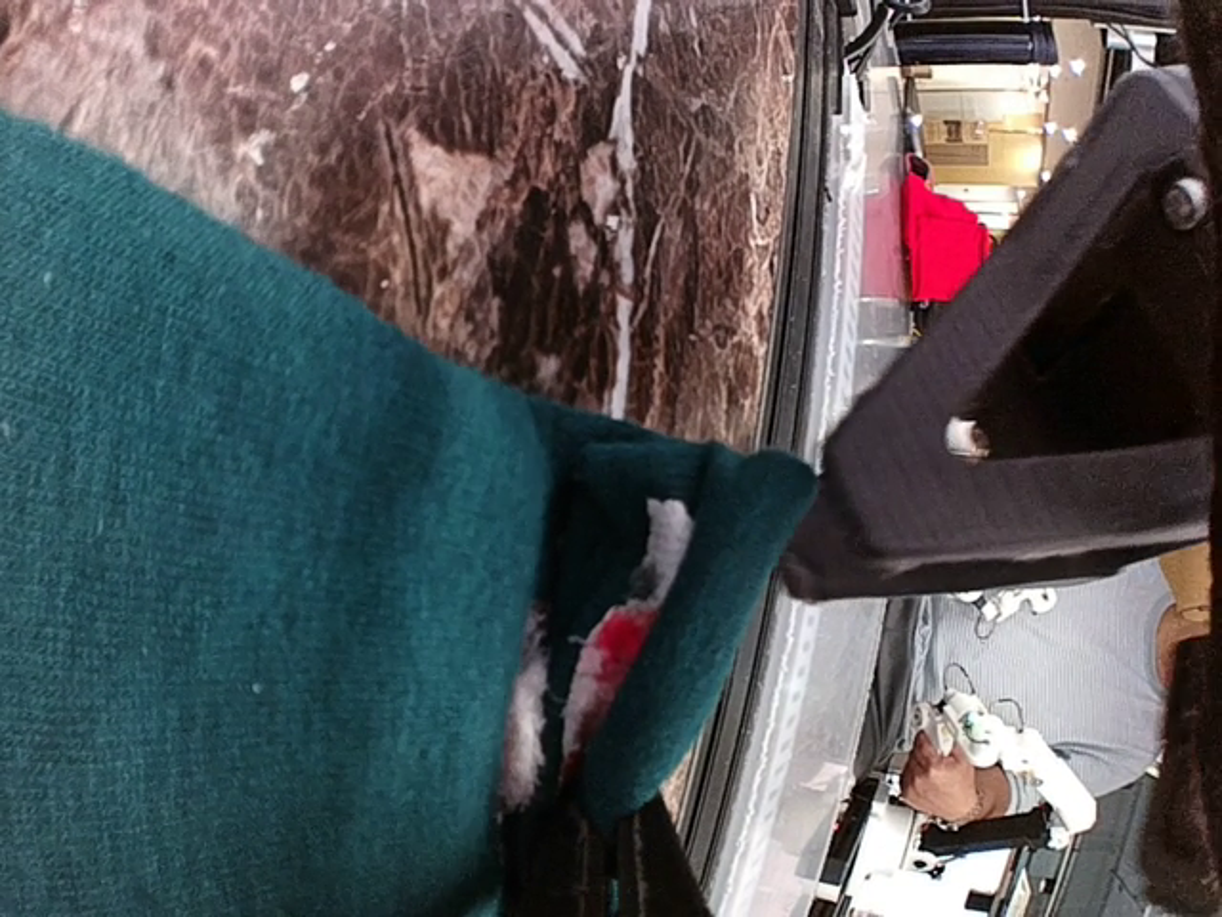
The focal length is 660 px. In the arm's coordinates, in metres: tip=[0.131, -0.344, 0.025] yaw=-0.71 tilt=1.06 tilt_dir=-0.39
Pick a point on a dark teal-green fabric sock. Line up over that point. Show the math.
Dark teal-green fabric sock: pixel (291, 530)
Spot straight below the gripper: (583, 794)
Gap right in the image ≈ -0.044 m
Gap up in the image ≈ 0.052 m
Image right, in the arm's axes = (cos(yaw), sin(yaw)) = (cos(-0.71), sin(-0.71)) = (0.758, -0.652)
Image up, in the arm's axes = (-sin(yaw), cos(yaw)) = (0.652, 0.758)
Move = gap right × image right + gap up × image up = -0.044 × (0.758, -0.652) + 0.052 × (0.652, 0.758) = (0.001, 0.068) m
Target = tip + move = (0.131, -0.344) + (0.001, 0.068) = (0.132, -0.276) m
Length of the move = √(0.001² + 0.068²) = 0.068 m
Already lined up (within 0.02 m)? 0.068 ≥ 0.02, so no
